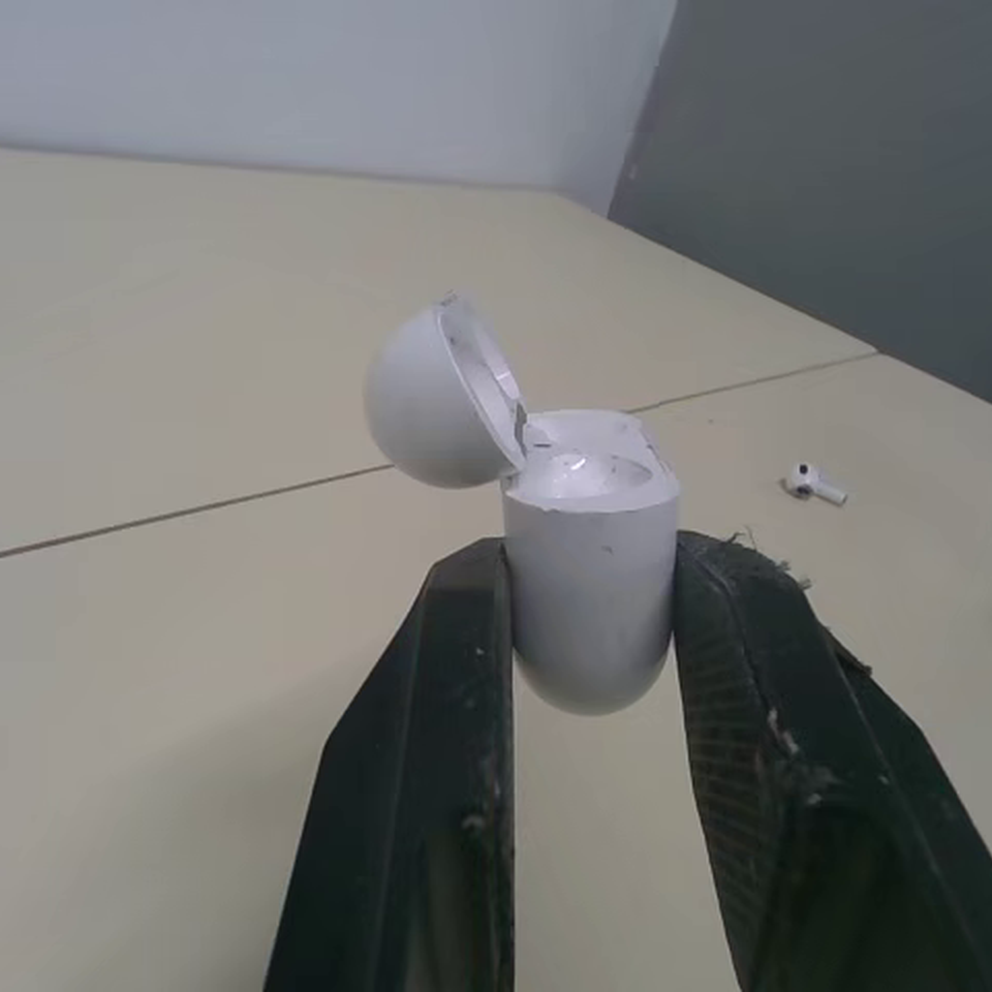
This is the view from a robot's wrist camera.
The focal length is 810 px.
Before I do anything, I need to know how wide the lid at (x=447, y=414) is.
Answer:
about 1.8 cm
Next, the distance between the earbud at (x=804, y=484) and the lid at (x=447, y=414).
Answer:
about 31.8 cm
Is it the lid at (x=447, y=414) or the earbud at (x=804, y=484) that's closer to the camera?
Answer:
the lid
